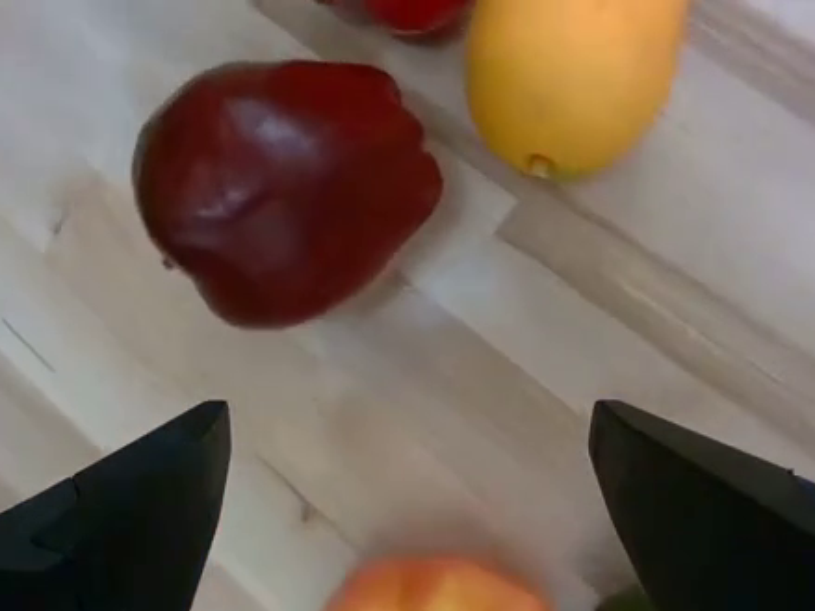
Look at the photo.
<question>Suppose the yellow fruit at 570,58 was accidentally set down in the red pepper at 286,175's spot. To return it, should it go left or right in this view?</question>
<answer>Right</answer>
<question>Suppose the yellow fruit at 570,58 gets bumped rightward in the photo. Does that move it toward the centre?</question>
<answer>No</answer>
